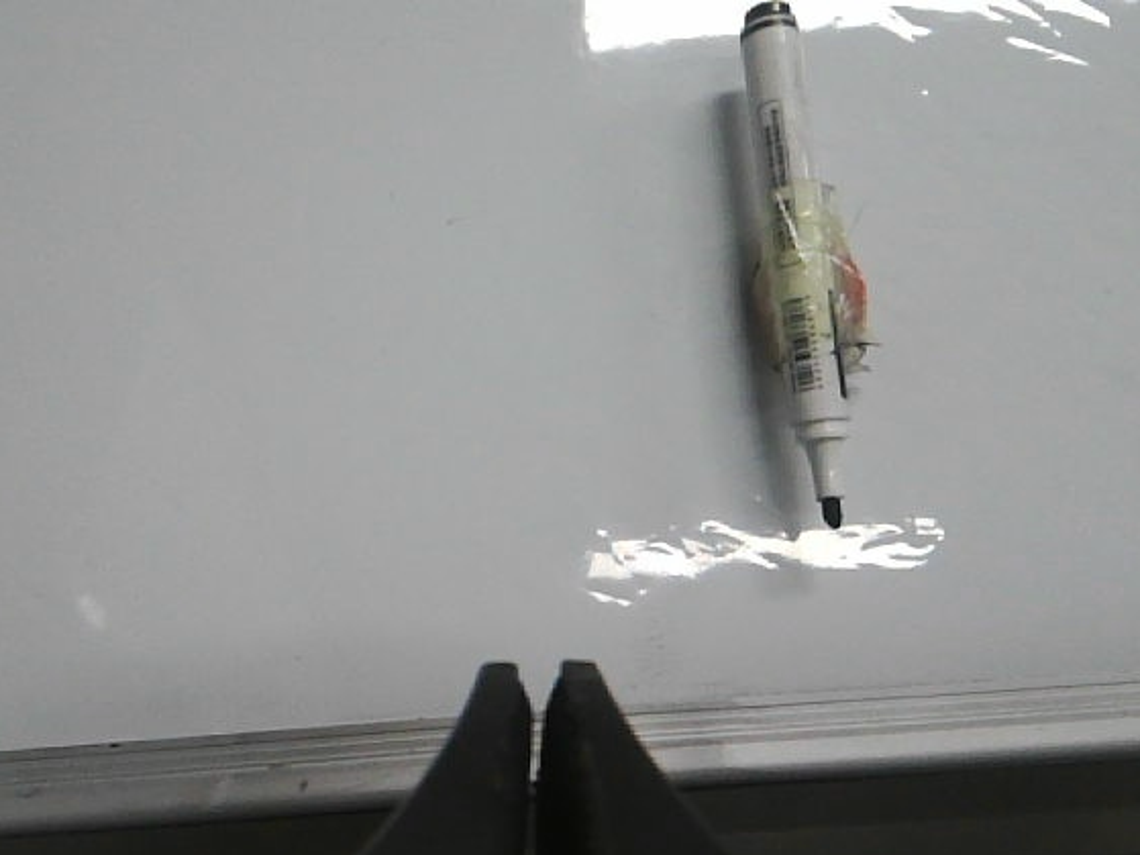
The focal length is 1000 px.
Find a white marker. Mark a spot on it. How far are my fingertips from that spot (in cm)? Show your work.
Where the fingertips would meet: at (534, 734), depth ≈ 11.6 cm
White marker: at (796, 260), depth ≈ 25.3 cm
Forward = object depth - fingertip depth = 25.3 - 11.6 = 13.7 cm
Right of the fingertips ≈ 6.5 cm
Down from the fingertips ≈ -8.0 cm
Total distance = √(forward² + right² + down²) = √(13.7² + 6.5² + (-8.0)²) = 17.1 cm
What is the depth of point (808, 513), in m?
0.267
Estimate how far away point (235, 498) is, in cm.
26.5
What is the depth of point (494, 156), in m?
0.281
